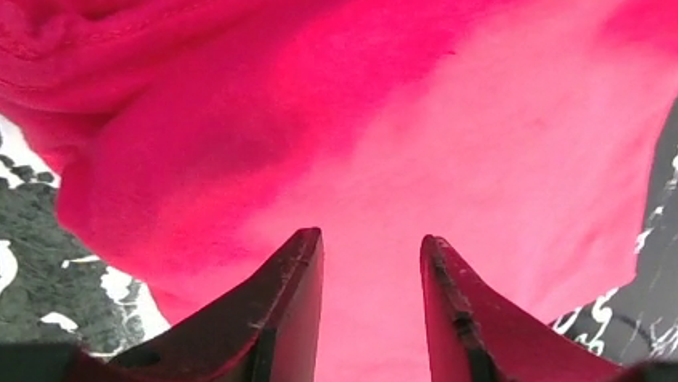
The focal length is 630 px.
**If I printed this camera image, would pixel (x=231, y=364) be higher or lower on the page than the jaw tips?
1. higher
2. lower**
2

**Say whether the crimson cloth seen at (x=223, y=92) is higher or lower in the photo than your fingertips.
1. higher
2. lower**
1

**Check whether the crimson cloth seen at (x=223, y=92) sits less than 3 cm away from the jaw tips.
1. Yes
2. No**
2

